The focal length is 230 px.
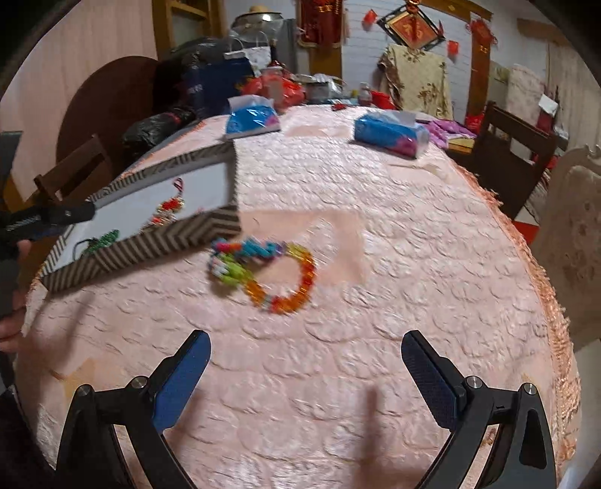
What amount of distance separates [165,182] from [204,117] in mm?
636

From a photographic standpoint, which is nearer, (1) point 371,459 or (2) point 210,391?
(1) point 371,459

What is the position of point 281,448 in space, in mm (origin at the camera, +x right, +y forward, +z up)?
(-12, 102, -102)

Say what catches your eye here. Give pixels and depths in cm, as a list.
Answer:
- striped white-lined box (150, 241): 19.5 cm

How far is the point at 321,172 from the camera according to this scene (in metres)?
0.310

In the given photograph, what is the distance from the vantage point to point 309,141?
1.356 feet

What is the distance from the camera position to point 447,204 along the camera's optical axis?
0.817ft

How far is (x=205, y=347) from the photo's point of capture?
10.9cm

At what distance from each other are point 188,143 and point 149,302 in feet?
1.736

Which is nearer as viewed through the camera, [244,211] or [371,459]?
[371,459]

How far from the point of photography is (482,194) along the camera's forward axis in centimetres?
26.4

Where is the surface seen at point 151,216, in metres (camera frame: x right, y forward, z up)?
(-0.210, 0.270, 0.072)

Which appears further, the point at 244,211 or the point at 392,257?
the point at 244,211

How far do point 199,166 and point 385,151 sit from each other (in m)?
0.335

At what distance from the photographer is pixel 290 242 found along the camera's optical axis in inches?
8.38

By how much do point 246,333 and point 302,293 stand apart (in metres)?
0.051

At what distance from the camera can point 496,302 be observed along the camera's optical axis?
0.493 ft

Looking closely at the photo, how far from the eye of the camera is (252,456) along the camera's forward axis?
9.8cm
